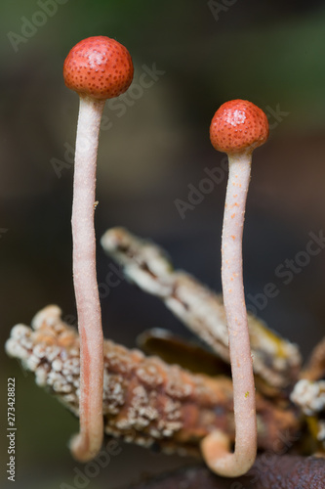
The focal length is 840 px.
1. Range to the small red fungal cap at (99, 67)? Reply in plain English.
The depth of the small red fungal cap at (99, 67) is 2.6 cm.
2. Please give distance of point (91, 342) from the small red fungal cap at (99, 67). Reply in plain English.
As the crow flies, point (91, 342) to the small red fungal cap at (99, 67) is 0.9 cm.
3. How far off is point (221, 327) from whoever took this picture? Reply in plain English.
Point (221, 327) is at a depth of 3.5 cm.
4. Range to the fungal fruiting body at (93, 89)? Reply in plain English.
The distance between the lens and the fungal fruiting body at (93, 89) is 2.6 cm.
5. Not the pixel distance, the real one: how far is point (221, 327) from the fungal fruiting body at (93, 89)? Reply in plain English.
A string stretched from point (221, 327) to the fungal fruiting body at (93, 89) would measure 1.3 cm.
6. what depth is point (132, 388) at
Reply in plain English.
In this image, the depth of point (132, 388) is roughly 3.1 cm.
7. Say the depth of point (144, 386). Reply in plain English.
Point (144, 386) has a depth from the camera of 3.1 cm.
